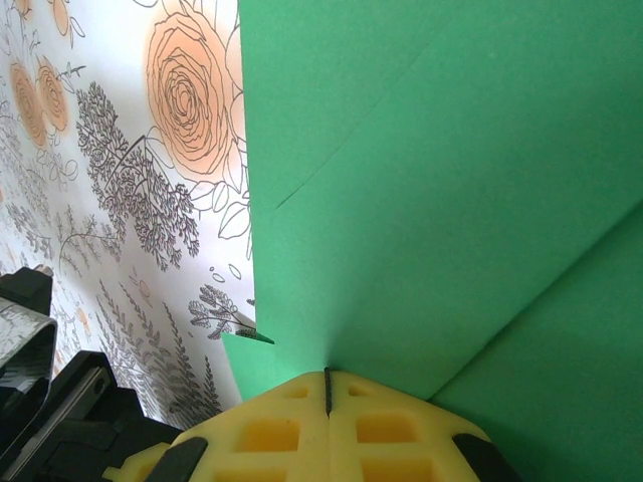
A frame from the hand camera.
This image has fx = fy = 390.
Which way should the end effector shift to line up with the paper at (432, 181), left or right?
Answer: right
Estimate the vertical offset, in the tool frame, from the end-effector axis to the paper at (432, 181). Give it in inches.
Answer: 2.1 in up
